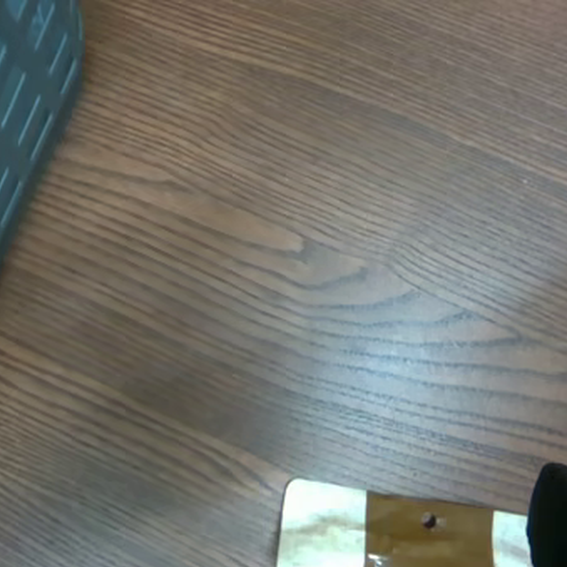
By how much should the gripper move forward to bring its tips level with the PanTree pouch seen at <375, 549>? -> around 124 mm
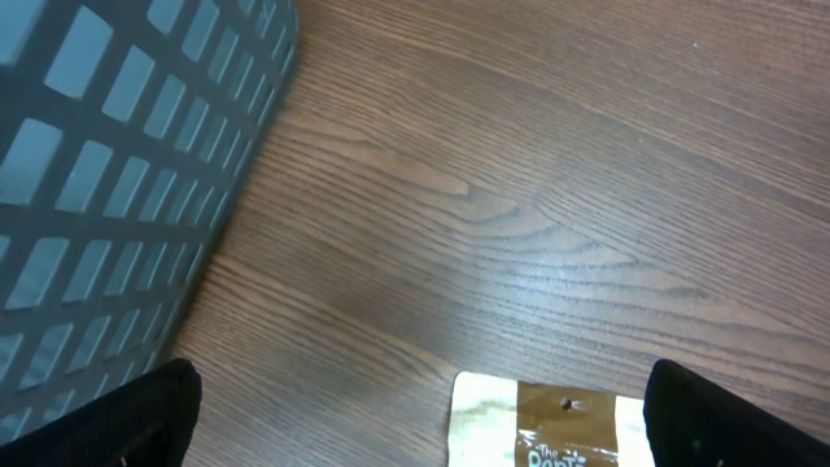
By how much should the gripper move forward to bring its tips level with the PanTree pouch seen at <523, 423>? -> around 126 mm
